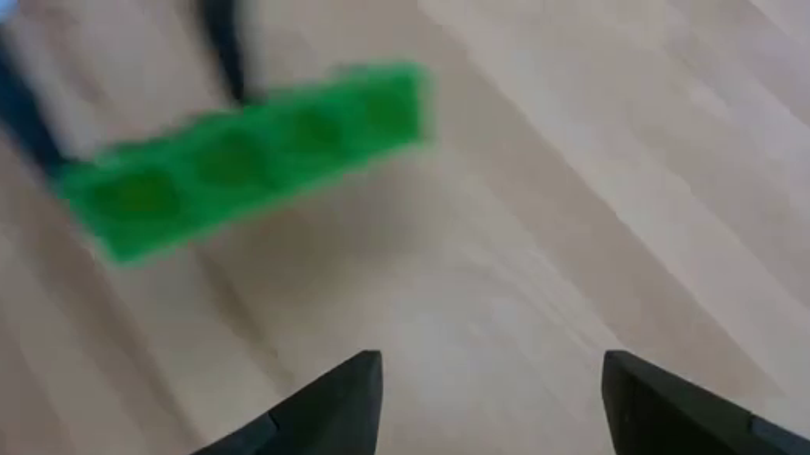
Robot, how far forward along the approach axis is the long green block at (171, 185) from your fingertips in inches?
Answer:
3
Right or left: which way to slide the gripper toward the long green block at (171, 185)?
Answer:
left
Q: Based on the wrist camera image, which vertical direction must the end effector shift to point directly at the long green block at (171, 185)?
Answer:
up
